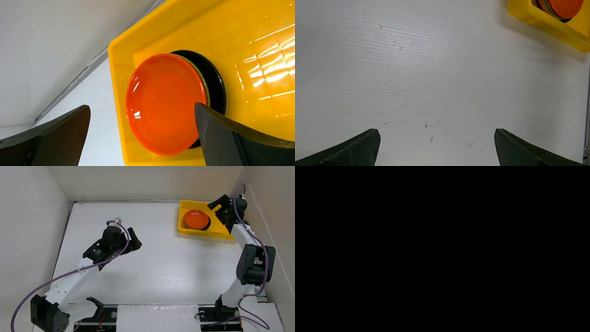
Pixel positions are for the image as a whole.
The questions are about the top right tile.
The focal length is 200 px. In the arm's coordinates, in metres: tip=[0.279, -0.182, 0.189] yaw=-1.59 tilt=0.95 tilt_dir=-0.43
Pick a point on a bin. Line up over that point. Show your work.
Bin: pixel (522, 14)
Where the gripper would land: (383, 117)
Offset right in the image ~ 0.271 m
Offset up in the image ~ 0.201 m
Image right, in the arm's axes = (cos(yaw), sin(yaw)) = (cos(-1.59), sin(-1.59)) = (-0.019, -1.000)
Image up, in the arm's axes = (-sin(yaw), cos(yaw)) = (1.000, -0.019)
Move = offset right * image right + offset up * image up = 0.271 * (-0.019, -1.000) + 0.201 * (1.000, -0.019) = (0.196, -0.275) m
Target = tip + move = (0.279, -0.182) + (0.196, -0.275) = (0.475, -0.457) m
Distance to move = sqrt(0.196**2 + (-0.275)**2) = 0.338 m
Lined up before moving (within 0.02 m)? 0.338 >= 0.02, so no
